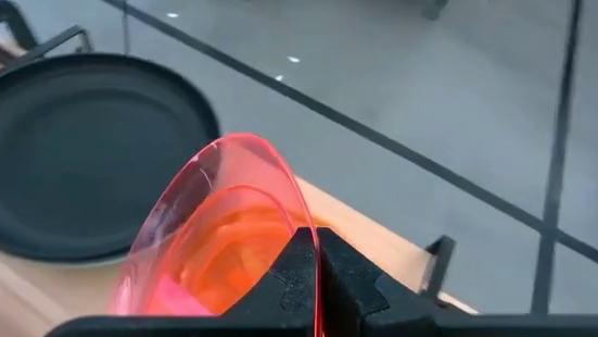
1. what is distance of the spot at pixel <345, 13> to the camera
2.33 m
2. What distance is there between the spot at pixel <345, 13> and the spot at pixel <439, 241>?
2.30 m
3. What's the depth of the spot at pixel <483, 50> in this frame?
2.44 m
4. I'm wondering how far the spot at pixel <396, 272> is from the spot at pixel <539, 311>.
1.58 m
